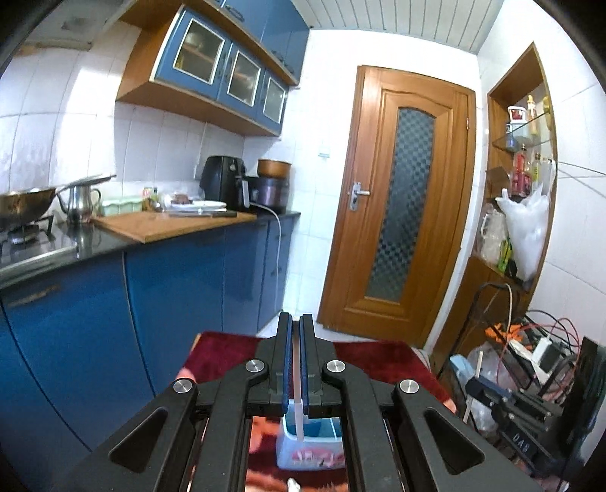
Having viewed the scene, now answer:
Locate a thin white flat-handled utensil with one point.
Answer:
(299, 413)

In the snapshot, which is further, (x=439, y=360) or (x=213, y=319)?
(x=439, y=360)

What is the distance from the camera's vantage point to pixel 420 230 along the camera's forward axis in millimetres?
1327

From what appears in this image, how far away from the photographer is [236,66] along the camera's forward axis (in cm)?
84.6

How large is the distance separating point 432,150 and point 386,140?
12.09 inches

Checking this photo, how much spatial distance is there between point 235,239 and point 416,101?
138.6 centimetres

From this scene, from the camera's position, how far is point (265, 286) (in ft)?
4.613

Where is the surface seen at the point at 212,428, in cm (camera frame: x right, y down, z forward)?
(-2.1, 4.1, 4.3)

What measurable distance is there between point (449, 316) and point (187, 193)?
5.897 ft

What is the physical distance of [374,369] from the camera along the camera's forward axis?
48.1cm

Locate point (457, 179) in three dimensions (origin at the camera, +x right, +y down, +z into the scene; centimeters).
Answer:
(100.9, -50.6, 116.6)

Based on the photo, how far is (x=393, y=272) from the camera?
143.9 centimetres

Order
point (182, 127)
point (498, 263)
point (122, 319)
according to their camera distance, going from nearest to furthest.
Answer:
point (122, 319), point (498, 263), point (182, 127)

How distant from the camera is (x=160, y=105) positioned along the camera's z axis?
783 mm

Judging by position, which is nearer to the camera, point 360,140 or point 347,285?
point 360,140

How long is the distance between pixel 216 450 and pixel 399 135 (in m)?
1.558

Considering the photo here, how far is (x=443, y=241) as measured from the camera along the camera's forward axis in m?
1.294

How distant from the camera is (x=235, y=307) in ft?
3.673
